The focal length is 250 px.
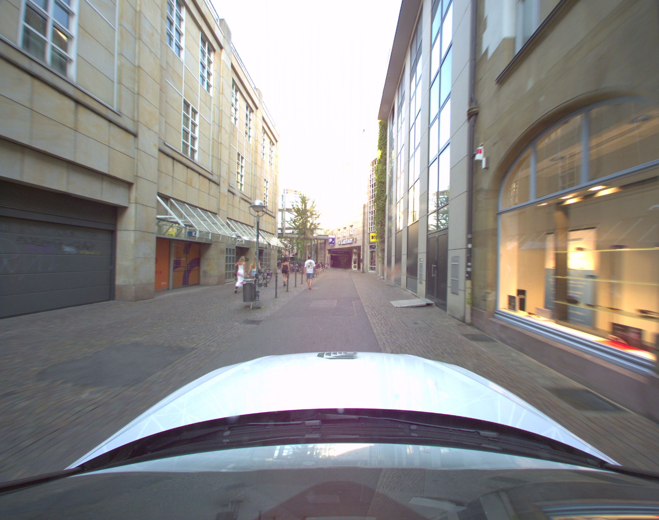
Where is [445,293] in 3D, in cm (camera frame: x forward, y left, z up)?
(708, -321, -100)

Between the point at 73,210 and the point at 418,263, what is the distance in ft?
36.4

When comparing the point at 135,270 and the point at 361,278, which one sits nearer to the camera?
the point at 135,270

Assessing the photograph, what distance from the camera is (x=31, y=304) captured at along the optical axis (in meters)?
6.09

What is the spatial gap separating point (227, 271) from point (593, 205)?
1564 cm

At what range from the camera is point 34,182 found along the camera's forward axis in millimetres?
5686

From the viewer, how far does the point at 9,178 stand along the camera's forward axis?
17.4 feet

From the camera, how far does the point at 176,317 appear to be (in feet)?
21.1

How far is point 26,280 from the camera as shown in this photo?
6.02 metres

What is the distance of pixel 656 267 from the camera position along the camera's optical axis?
236 cm

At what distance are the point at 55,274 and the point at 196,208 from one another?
5708 millimetres

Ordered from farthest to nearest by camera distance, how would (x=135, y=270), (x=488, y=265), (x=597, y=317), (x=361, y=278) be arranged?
(x=361, y=278)
(x=135, y=270)
(x=488, y=265)
(x=597, y=317)

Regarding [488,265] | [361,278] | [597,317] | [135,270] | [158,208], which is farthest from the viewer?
[361,278]

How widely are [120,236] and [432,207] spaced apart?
10533 millimetres

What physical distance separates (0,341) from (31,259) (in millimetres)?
2689

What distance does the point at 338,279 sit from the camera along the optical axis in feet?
61.8

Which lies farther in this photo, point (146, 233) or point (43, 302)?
point (146, 233)

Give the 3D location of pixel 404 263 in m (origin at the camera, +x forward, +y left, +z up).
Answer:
(12.31, -3.49, -0.25)

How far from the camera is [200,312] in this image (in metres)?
7.04

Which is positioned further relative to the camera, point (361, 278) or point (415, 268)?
point (361, 278)

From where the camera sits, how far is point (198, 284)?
528 inches

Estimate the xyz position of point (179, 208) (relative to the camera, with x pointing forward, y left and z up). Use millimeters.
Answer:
(9816, 6170, 1952)

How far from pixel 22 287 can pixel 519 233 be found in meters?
11.7
